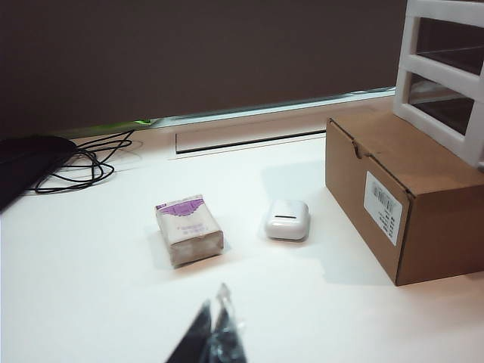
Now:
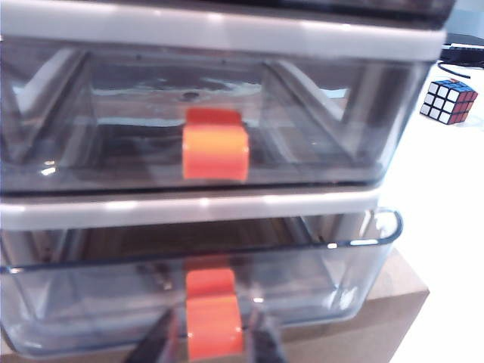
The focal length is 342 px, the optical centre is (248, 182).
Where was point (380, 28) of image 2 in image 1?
out of view
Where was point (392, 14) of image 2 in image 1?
out of view
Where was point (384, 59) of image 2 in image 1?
out of view
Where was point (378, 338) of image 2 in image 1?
out of view
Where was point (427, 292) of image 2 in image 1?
out of view
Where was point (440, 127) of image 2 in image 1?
out of view
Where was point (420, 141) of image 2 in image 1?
out of view
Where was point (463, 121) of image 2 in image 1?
out of view
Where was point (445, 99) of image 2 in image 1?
out of view
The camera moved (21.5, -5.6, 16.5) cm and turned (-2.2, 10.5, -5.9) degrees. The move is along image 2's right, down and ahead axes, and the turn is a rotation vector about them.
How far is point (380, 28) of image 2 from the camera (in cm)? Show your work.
Match in image 1: out of view, so can't triangulate
Depth by eye: about 8.9 cm
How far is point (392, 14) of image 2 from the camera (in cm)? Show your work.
Match in image 1: out of view, so can't triangulate
Depth by eye: about 9.0 cm
